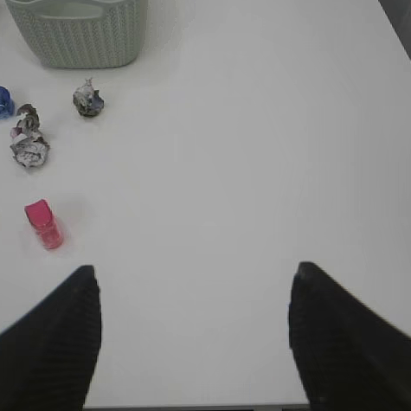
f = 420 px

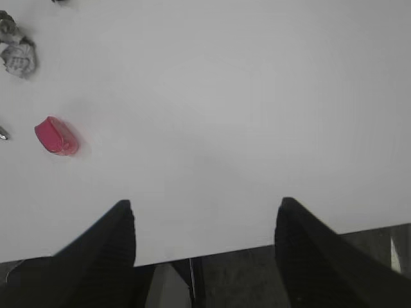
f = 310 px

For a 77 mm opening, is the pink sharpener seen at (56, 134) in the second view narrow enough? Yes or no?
Yes.

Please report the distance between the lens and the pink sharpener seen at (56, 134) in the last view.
Around 292 mm.

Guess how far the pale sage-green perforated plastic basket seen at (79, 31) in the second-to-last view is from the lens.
It's about 467 mm away.

